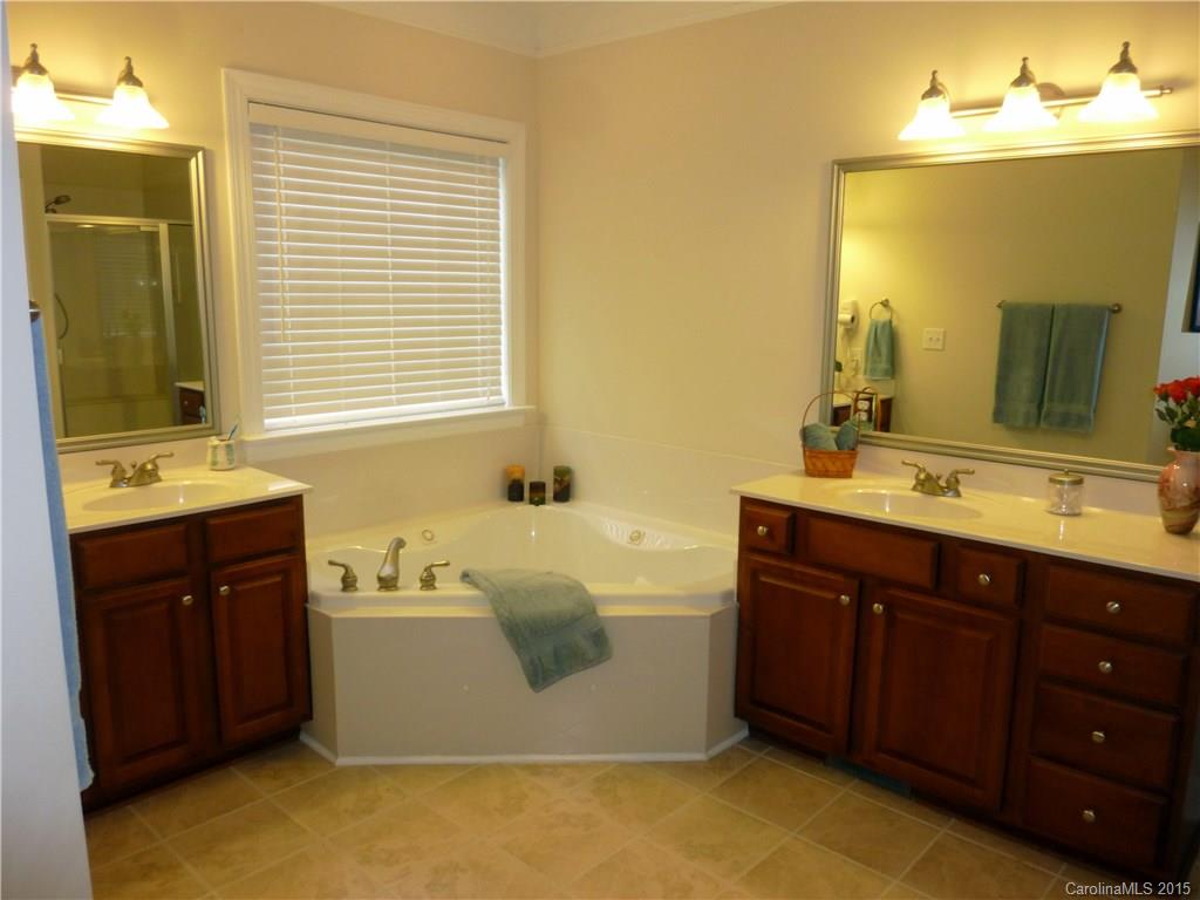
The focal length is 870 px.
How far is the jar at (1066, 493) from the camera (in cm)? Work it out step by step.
Edge pixels: (1066, 471), (1066, 516)
Real size: about 13.1 cm
Apparent size = 516 - 471 = 45 px
Distance = focal length * real size / apparent size = 870 * 13.1 / 45 = 253.3 cm
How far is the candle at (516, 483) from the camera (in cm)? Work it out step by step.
Edge pixels: (515, 464), (515, 502)
Real size: about 17.7 cm
Apparent size = 502 - 464 = 38 px
Distance = focal length * real size / apparent size = 870 * 17.7 / 38 = 405.2 cm
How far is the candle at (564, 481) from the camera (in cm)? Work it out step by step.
Edge pixels: (564, 464), (561, 503)
Real size: about 17.7 cm
Apparent size = sqrt((564 - 561)^2 + (503 - 464)^2) = 39 px
Distance = focal length * real size / apparent size = 870 * 17.7 / 39 = 394.8 cm
